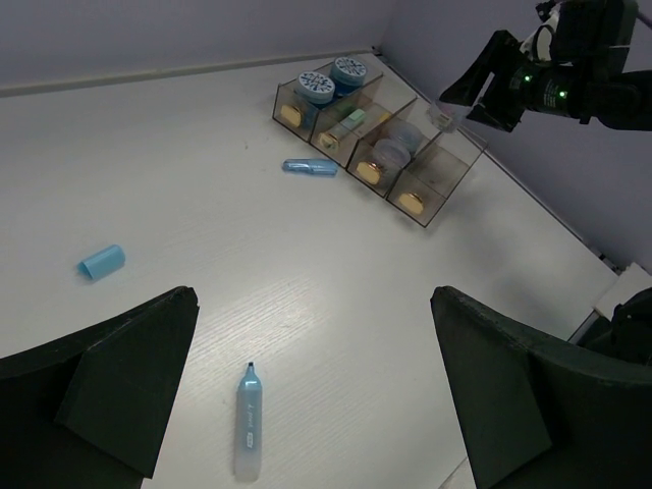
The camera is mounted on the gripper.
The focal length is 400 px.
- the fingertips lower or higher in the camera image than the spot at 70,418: higher
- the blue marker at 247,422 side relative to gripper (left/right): left
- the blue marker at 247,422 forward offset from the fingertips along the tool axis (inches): 1
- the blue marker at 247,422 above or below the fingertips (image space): below
